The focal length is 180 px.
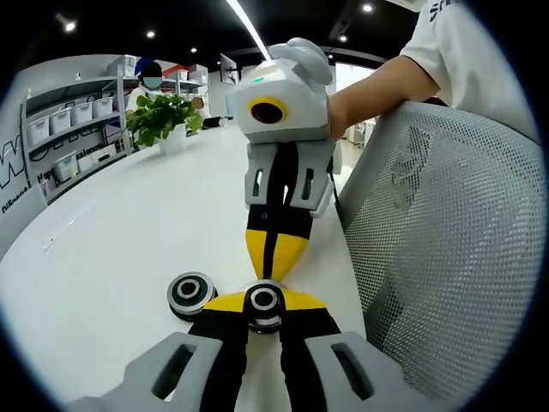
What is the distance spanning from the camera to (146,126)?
58.9 centimetres

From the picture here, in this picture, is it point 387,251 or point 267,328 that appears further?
point 387,251

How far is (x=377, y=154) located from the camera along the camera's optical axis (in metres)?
0.216

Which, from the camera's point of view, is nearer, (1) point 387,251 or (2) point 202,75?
(1) point 387,251

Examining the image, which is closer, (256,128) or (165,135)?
(256,128)

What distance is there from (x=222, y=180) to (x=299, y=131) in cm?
26.5

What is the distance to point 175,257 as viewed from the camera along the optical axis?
17.9cm

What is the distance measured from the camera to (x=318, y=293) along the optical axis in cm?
14.1

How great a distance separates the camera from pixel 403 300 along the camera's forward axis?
4.21 inches

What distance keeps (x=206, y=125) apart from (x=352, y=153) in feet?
10.595

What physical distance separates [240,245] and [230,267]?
1.35 inches

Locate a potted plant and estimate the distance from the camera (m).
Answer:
(164, 120), 0.606 m

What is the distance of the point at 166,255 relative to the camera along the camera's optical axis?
0.183m

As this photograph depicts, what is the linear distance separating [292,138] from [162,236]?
0.665 feet

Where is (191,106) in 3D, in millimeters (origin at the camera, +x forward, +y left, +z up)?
(654, 351, 456)

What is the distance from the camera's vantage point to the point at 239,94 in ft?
0.351

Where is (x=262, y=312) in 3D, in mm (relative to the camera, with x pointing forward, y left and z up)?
(115, 6, -74)

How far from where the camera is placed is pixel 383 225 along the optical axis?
17.4 centimetres
